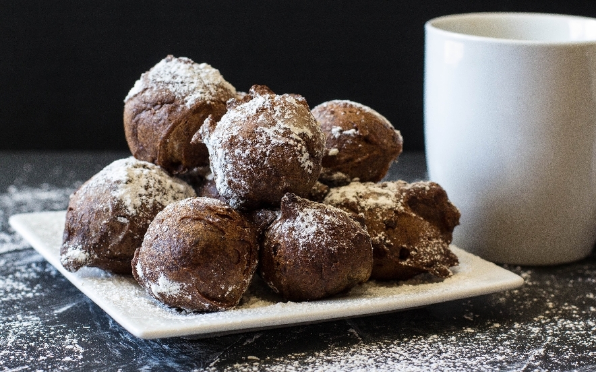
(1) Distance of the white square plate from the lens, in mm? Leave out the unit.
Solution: 502
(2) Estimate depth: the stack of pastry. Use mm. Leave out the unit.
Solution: 493
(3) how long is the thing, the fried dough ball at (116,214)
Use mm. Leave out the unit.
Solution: 59
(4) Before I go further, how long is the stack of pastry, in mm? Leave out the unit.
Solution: 158
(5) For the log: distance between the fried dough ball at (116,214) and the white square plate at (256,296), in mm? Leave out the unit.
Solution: 69
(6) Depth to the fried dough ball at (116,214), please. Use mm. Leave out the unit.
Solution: 511
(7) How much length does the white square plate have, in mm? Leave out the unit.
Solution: 206
